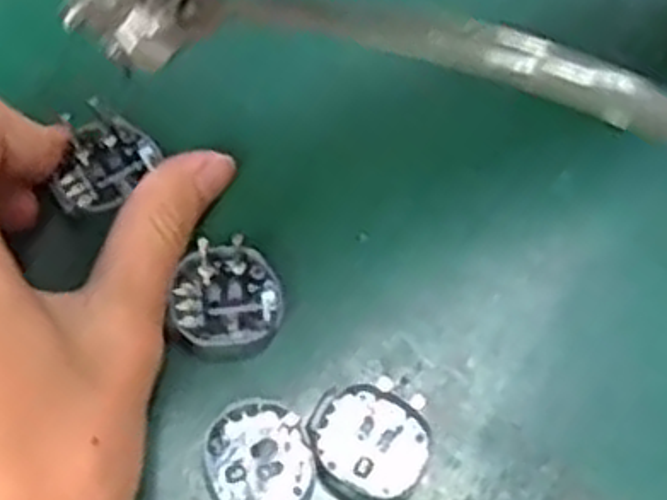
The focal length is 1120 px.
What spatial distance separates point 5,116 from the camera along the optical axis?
0.847 feet

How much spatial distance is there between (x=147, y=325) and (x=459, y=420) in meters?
0.08

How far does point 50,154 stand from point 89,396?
6.9 centimetres

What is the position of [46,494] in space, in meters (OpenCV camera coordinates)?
(-0.056, 0.047, 0.217)

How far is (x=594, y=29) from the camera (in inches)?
12.73

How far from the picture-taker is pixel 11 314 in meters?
0.22

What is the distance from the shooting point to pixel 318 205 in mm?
291

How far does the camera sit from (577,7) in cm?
32.2

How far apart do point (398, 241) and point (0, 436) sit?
11.8 centimetres

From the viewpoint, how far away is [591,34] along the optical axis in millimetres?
324

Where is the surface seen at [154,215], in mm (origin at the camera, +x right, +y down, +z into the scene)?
(-44, -9, 267)

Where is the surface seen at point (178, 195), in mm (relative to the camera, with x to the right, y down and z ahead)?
(-39, -14, 273)

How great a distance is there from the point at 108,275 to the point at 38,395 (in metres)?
0.04

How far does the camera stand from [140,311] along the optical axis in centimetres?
25.3

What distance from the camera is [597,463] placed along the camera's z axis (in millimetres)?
275

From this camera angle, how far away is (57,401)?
0.732 feet

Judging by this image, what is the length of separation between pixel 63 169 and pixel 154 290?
0.159ft
